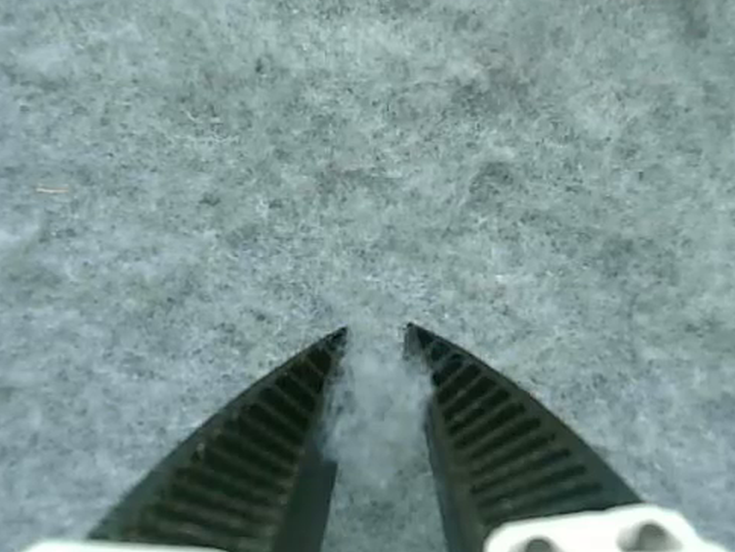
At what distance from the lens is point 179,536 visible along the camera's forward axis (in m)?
0.09

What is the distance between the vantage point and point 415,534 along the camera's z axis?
5.26 inches

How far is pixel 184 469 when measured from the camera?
96 mm

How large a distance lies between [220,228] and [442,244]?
0.04 meters

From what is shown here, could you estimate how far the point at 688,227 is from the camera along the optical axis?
13.2 cm

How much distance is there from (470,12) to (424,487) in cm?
9.4

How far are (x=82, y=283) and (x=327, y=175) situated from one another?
0.05 m

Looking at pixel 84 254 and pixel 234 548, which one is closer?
pixel 234 548

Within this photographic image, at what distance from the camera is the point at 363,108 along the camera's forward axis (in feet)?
0.45

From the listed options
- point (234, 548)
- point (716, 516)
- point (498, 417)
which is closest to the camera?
point (234, 548)

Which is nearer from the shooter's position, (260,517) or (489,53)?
(260,517)

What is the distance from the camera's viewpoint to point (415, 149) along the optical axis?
0.446 ft

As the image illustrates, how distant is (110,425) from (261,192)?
0.05 metres

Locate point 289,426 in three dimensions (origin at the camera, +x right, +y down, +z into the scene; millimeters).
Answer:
(-12, 23, 107)

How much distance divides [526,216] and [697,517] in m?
0.07

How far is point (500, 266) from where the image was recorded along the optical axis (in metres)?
0.13

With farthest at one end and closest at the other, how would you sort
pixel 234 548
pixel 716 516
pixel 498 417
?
pixel 716 516, pixel 498 417, pixel 234 548

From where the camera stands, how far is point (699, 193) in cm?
13.2

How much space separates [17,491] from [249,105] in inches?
3.47

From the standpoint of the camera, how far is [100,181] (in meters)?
0.14

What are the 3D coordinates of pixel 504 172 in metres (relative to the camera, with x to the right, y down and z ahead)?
(0.027, -0.020, 0.134)

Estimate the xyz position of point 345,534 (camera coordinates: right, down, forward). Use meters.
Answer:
(-0.004, 0.049, 0.135)

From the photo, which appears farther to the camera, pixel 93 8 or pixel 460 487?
pixel 93 8
